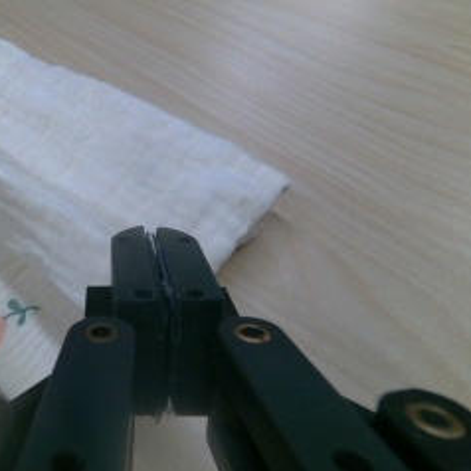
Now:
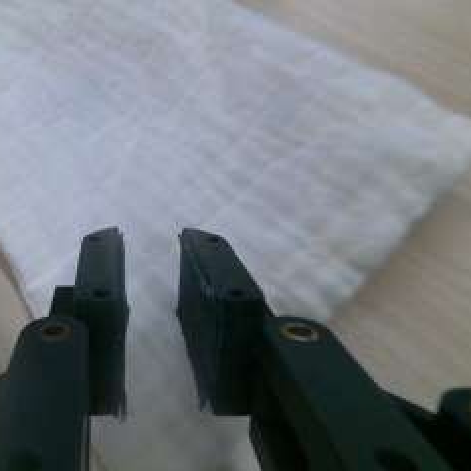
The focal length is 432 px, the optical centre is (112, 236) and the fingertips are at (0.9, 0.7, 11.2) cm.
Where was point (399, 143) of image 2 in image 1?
[226, 184]
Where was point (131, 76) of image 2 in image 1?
[35, 144]
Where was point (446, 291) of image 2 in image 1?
[258, 302]
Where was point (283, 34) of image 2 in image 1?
[146, 108]
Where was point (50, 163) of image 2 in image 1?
out of view
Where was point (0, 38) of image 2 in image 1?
out of view
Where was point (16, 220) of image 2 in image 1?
out of view
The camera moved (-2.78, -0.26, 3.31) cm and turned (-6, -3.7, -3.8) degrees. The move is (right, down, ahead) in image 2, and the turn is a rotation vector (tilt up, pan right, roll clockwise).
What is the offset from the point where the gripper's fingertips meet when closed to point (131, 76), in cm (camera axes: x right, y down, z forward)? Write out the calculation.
In image 1: (35, 144)
Lens distortion: small
Without the rotation = (35, 144) rotated by (6, 3.7, 3.8) degrees = (70, 92)
Disparity in x = 70 - 131 = -61 px
Pixels from centre = 70 - 112 = -42 px
Depth = (focal length * move right - pixels from centre * move ahead) / disparity = (432 * (-2.78) - (-42) * 3.31) / (-61) = (-1200.96 - (-139.02)) / (-61) = -1061.94 / (-61) = 17.4 cm
Right of the camera = (x - centre x) * depth / focal length = (131 - 112) * 17.4 / 432 = 0.8 cm
Down from the camera = (y - centre y) * depth / focal length = (76 - 236) * 17.4 / 432 = -6.4 cm
From the fingertips = (right, down, depth) - fingertips = (0.8, -6.4, 17.4) - (0.9, 0.7, 11.2) = (-0.1, -7.1, 6.2) cm
Would closing now pinch that exact spot? no
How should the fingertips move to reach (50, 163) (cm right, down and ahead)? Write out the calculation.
In image 1: out of view, so can't triangulate
Depth ~ 16.1 cm
Right of the camera = (x - centre x) * depth / focal length = (50 - 112) * 16.1 / 432 = -2.3 cm
Down from the camera = (y - centre y) * depth / focal length = (163 - 236) * 16.1 / 432 = -2.7 cm
From the fingertips = (right, down, depth) - fingertips = (-2.3, -2.7, 16.1) - (0.9, 0.7, 11.2) = (-3.2, -3.4, 4.9) cm
Would closing now pinch that exact spot? no
